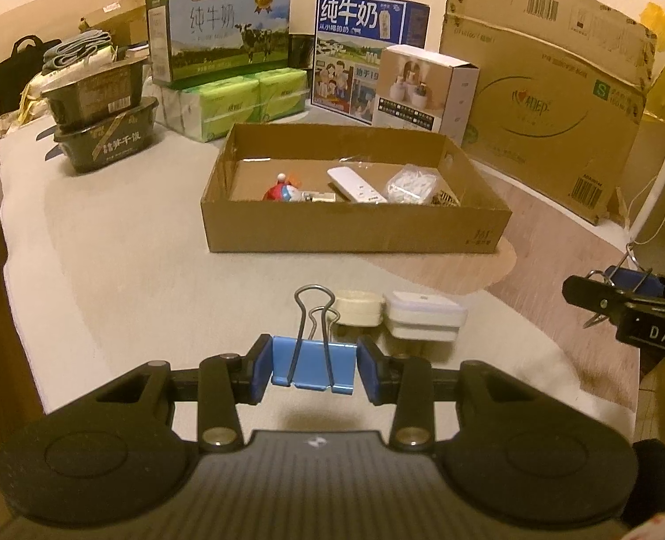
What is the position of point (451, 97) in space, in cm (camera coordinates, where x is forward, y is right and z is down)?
(43.2, 18.4, -26.1)

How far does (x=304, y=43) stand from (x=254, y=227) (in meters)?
0.569

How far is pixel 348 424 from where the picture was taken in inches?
8.60

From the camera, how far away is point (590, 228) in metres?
0.456

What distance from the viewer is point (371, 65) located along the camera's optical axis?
0.546m

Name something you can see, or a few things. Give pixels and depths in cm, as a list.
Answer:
- table (126, 264): 30.0 cm
- open cardboard tray (351, 228): 32.0 cm
- big brown carton (546, 114): 42.9 cm
- blue binder clip (314, 364): 14.1 cm
- white lidded box (424, 315): 23.1 cm
- white remote (355, 184): 40.9 cm

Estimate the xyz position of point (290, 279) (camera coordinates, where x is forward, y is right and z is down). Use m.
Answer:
(0.312, -0.040, 0.009)

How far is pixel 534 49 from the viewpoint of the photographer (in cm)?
37.6

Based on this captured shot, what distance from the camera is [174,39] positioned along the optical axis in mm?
399

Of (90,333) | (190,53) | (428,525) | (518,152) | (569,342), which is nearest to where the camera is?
(428,525)

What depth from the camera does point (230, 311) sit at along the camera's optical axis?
27.8 centimetres

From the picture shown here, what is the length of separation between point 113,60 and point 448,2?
1.055 m

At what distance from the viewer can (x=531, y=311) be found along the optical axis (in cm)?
31.2

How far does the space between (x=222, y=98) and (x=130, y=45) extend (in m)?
0.890

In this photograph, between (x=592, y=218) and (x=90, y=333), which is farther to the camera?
(x=592, y=218)

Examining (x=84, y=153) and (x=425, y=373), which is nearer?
(x=425, y=373)

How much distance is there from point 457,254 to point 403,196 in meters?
0.099

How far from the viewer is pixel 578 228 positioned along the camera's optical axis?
0.447 metres
